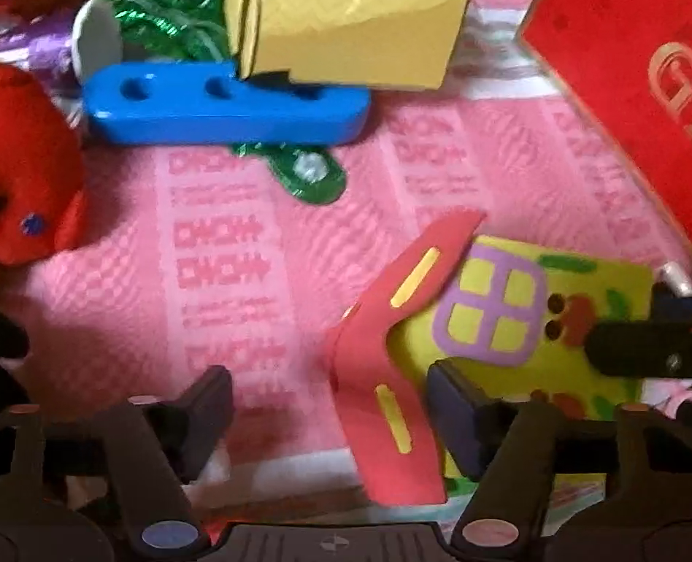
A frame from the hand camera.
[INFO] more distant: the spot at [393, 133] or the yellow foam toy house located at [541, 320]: The spot at [393, 133]
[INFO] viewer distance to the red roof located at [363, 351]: 167 millimetres
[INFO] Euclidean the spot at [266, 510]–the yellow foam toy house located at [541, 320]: 123 millimetres
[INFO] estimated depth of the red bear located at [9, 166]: 181 millimetres
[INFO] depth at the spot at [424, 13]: 219 millimetres
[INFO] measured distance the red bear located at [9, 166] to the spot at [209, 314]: 103 millimetres
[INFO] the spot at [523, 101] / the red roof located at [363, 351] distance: 215 millimetres
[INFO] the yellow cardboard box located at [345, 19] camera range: 211 millimetres
